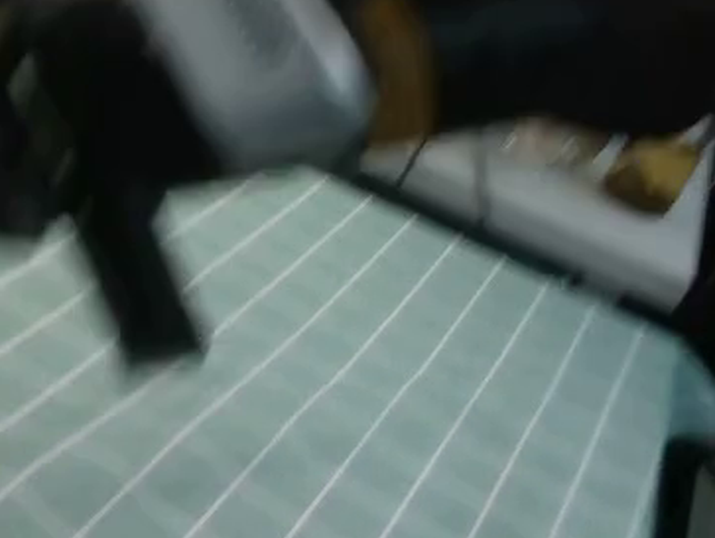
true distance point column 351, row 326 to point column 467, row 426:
4.5in.
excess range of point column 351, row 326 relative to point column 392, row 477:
5.1in.
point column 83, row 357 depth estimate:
28.1in.
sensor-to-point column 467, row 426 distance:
31.1in.
